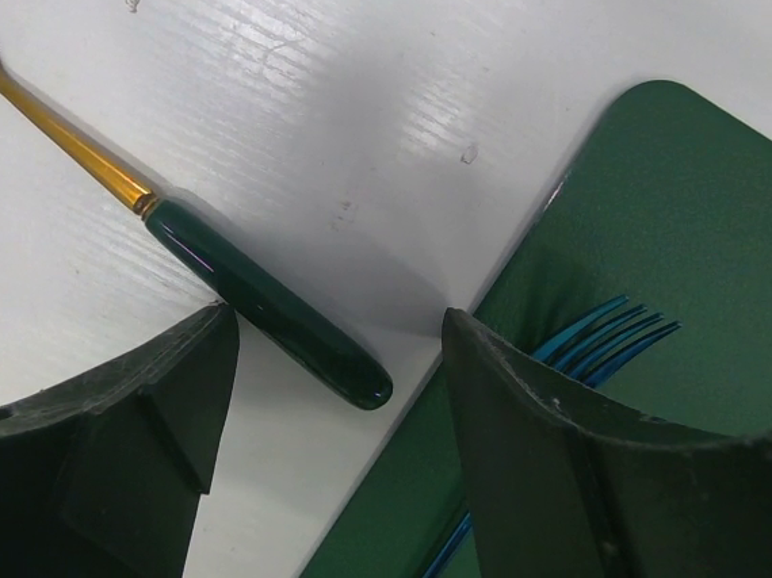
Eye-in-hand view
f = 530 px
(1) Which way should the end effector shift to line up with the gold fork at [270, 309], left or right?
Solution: Left
